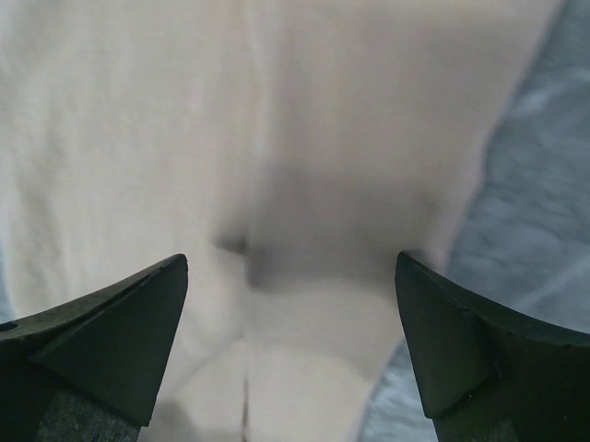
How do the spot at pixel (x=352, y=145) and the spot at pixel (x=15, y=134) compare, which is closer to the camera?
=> spot at pixel (x=352, y=145)
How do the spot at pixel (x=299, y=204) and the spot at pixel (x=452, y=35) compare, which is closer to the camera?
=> spot at pixel (x=452, y=35)
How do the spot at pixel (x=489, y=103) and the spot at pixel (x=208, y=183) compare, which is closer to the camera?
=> spot at pixel (x=489, y=103)
